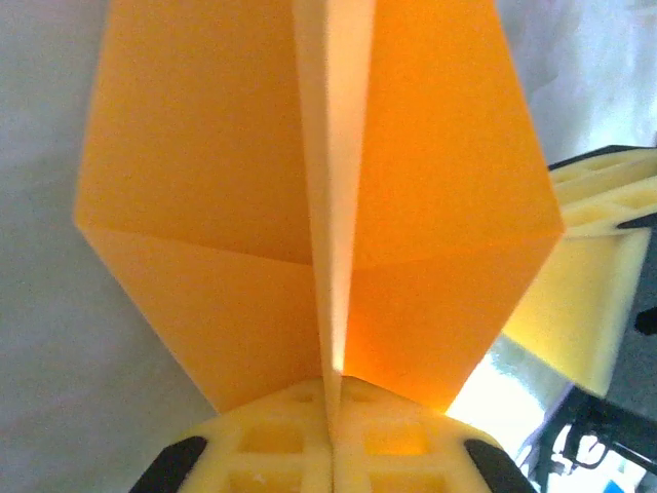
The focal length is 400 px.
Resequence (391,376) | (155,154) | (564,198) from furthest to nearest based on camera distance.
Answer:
(564,198) → (391,376) → (155,154)

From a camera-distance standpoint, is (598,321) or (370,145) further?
(598,321)

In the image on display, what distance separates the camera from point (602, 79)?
18.1 cm

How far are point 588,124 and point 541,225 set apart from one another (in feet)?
0.53

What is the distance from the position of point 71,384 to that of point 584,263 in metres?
0.09

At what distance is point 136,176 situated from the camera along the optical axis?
5.4 cm

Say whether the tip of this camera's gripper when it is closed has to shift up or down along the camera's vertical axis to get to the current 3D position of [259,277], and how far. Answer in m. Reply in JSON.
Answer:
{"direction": "up", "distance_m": 0.025}

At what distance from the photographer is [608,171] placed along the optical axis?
10.7 cm

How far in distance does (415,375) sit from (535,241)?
3.4 cm

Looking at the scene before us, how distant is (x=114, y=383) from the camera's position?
70 mm

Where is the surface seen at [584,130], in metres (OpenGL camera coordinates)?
(0.118, 0.053, -0.183)

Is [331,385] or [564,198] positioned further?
[564,198]

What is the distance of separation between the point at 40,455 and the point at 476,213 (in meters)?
0.08

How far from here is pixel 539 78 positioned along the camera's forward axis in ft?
0.47

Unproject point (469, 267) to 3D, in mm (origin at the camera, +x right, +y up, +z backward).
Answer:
(22, -3, -62)

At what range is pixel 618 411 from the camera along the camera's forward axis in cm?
31.0

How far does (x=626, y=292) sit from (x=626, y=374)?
0.060 feet

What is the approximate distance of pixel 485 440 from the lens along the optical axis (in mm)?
64

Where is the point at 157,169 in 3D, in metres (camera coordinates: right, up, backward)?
(-0.023, 0.010, -0.055)

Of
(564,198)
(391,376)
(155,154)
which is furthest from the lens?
(564,198)

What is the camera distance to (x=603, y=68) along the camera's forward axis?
178 mm

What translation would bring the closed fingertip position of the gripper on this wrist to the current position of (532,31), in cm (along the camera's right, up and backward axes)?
(6.5, 10.0, -3.5)

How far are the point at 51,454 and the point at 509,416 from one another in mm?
224

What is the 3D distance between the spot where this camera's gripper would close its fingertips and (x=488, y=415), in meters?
0.14

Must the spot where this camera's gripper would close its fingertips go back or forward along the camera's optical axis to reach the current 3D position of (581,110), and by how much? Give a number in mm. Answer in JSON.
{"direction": "forward", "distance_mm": 79}

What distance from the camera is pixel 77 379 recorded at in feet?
0.21

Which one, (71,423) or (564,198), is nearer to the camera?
(71,423)
